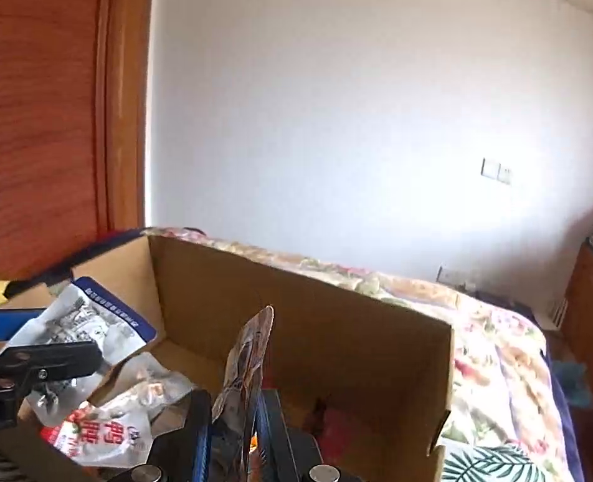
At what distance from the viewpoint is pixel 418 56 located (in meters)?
1.661

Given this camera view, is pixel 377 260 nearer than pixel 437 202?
No

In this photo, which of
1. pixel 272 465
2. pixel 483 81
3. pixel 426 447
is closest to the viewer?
pixel 272 465

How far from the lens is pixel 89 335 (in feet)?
0.606

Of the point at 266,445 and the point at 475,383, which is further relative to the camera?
the point at 475,383

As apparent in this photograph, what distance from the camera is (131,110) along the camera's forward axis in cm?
195.0

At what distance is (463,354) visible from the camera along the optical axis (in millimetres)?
936

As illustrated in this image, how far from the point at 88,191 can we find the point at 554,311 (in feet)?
7.434

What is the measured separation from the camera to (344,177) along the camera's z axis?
1.961m

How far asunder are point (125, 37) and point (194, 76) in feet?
1.504

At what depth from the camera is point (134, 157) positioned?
2.069 meters

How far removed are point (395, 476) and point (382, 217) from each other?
71.04 inches

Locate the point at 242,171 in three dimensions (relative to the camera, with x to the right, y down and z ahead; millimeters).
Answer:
(-289, -387, 2098)

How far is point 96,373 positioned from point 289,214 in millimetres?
1941

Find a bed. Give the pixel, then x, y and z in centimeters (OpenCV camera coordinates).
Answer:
[504,363], at (58.9, 30.4, 91.0)

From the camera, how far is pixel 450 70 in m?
1.637

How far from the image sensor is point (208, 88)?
6.530ft

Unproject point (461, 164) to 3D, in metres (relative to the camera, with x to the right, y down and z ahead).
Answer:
(0.826, -0.398, 1.763)
